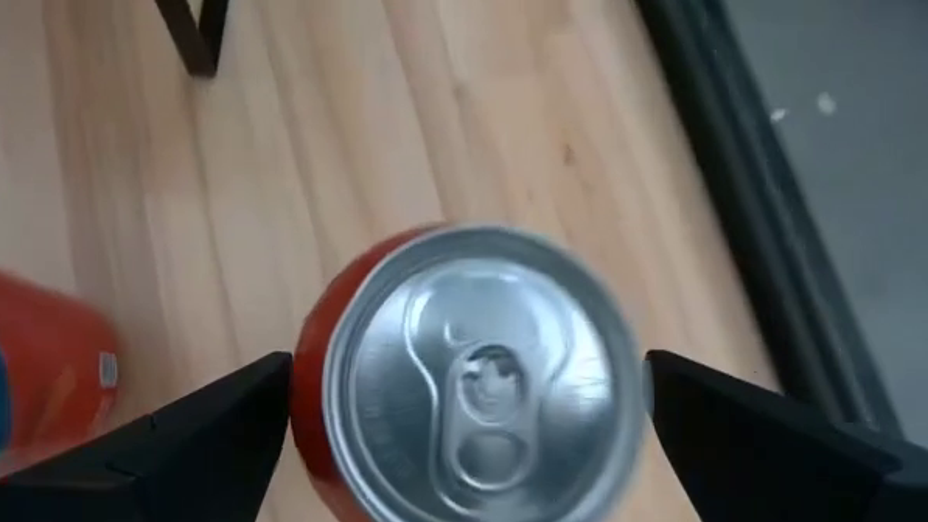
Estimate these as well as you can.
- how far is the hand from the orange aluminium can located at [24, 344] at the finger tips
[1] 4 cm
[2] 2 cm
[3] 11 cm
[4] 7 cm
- 3
